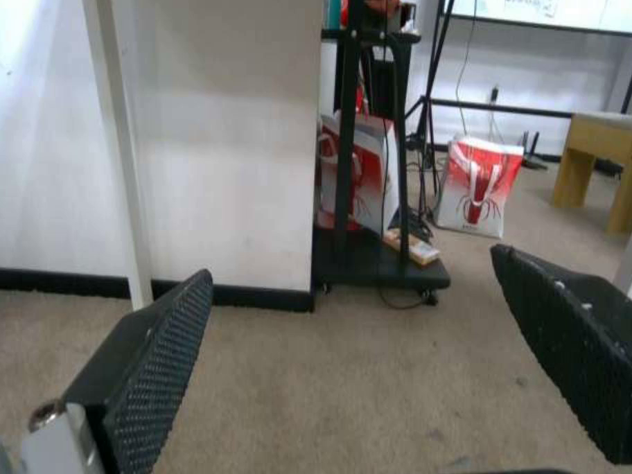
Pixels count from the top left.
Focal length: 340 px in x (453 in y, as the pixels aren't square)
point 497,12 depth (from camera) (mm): 2294
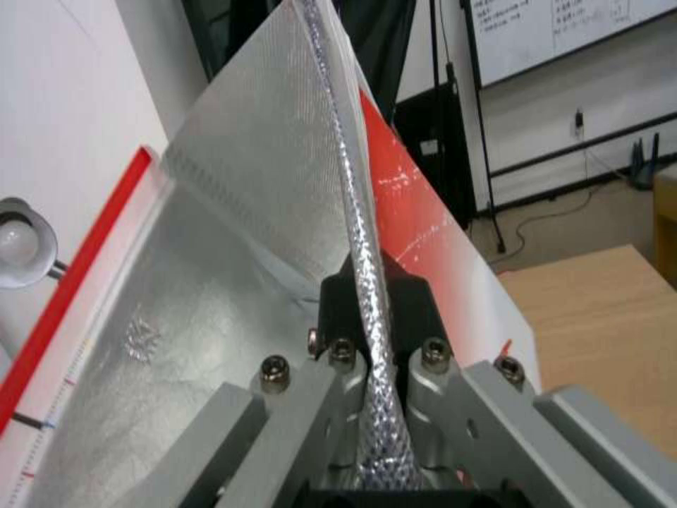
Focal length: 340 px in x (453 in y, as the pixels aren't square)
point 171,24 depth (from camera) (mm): 803
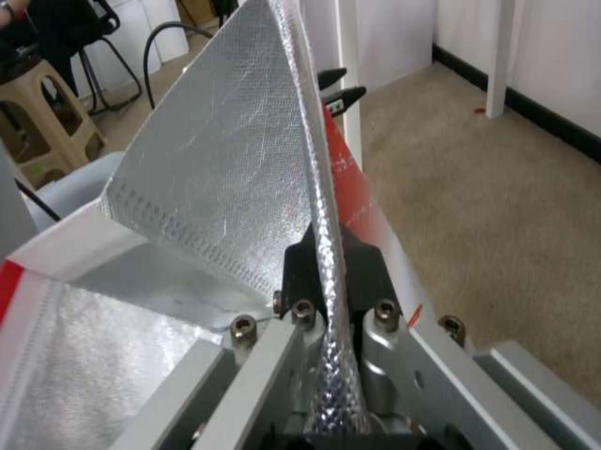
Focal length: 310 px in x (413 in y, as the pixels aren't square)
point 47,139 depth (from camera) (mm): 1373
